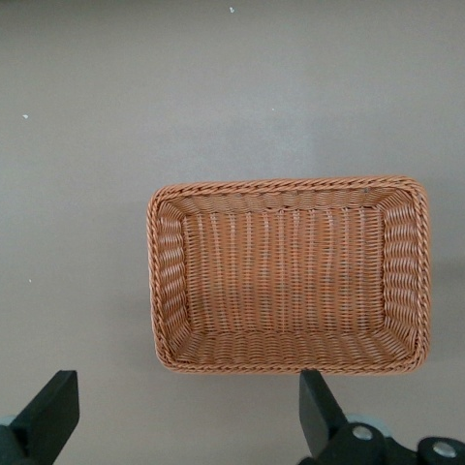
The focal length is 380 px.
the brown basket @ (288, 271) axial distance ahead of gripper: 35.2 centimetres
the brown basket horizontal side vs hand: right
